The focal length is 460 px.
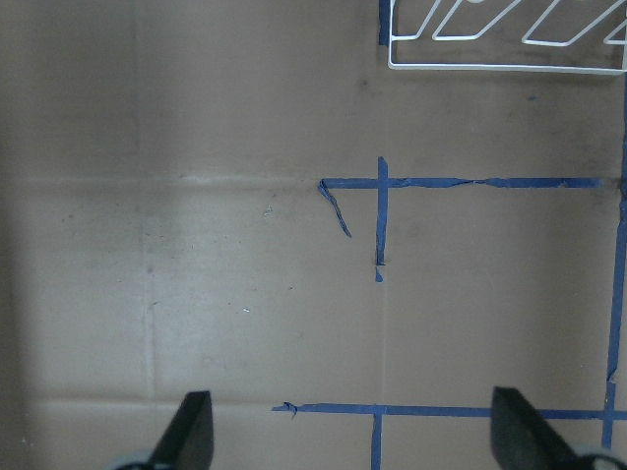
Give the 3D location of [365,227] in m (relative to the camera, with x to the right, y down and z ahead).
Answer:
(0.053, -0.008, 0.468)

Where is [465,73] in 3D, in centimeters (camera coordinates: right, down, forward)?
(14.8, -15.8, 44.7)

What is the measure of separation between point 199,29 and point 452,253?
341 millimetres

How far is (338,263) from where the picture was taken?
18.65 inches

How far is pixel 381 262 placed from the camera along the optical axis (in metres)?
0.471

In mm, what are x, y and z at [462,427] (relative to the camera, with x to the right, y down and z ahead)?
(157, 203, 483)

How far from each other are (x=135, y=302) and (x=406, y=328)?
289mm

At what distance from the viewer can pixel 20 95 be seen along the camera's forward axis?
47.7 cm

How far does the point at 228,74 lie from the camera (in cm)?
46.2

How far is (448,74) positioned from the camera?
44.8 centimetres

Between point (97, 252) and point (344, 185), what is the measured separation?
27.1 cm

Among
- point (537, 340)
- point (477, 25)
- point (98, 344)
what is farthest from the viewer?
point (98, 344)

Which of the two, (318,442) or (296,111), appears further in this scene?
(318,442)

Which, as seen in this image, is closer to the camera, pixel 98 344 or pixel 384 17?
pixel 384 17

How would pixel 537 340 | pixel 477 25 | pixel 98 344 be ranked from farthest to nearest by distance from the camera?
pixel 98 344 > pixel 537 340 > pixel 477 25

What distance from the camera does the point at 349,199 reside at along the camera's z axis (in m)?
0.467

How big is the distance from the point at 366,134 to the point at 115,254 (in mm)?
292

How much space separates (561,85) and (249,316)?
0.389 m

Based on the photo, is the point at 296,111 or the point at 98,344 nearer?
the point at 296,111

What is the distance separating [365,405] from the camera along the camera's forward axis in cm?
48.7

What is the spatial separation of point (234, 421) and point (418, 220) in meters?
0.292

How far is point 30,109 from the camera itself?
1.568 feet

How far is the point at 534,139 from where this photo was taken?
1.474 ft
